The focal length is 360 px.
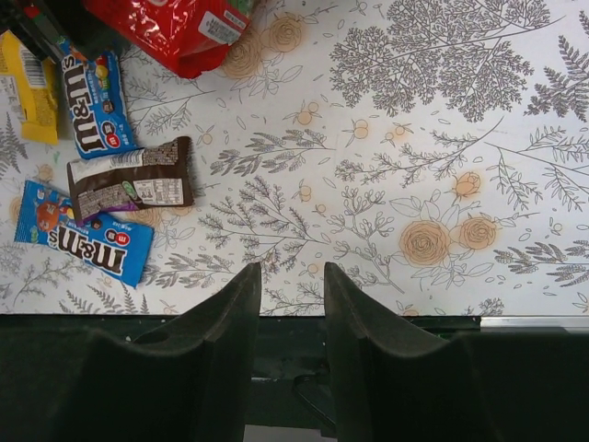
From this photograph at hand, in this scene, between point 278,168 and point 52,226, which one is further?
point 52,226

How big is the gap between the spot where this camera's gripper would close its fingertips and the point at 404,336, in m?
0.08

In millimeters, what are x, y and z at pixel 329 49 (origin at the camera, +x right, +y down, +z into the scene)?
(28, -138, 282)

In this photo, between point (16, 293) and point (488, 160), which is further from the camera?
point (16, 293)

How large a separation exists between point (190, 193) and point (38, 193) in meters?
0.18

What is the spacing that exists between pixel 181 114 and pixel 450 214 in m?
0.24

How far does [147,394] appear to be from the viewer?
4.2 cm

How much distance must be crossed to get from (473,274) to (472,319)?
0.128 ft

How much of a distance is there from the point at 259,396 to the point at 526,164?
31.6 cm

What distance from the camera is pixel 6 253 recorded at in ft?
1.31

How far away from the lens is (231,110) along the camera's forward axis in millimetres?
310

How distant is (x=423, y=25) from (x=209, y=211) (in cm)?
23.1

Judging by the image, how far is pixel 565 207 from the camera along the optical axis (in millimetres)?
268

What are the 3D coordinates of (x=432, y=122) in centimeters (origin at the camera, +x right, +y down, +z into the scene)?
(10.5, -7.9, 27.6)

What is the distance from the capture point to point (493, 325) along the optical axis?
29.7 cm

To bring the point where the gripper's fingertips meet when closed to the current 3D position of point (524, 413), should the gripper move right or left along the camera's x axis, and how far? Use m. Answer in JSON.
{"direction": "right", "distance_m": 0.021}

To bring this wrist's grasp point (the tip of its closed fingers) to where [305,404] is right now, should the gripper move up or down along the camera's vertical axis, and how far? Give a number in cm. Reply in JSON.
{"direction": "down", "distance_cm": 13.6}

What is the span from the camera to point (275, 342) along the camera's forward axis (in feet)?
1.14

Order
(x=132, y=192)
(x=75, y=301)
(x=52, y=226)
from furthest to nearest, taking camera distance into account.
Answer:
(x=75, y=301)
(x=52, y=226)
(x=132, y=192)

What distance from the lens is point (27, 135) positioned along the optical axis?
34.6 cm

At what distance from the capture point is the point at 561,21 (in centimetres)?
24.5

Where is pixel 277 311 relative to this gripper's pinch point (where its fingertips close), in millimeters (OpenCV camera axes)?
(-15, 62, 190)

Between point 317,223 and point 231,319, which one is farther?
point 317,223

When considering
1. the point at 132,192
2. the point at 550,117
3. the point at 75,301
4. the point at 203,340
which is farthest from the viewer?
the point at 75,301

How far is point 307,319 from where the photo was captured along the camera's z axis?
335mm

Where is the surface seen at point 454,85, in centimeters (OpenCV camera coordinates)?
(11.9, -10.4, 26.8)

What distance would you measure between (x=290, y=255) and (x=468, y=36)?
21.9 cm
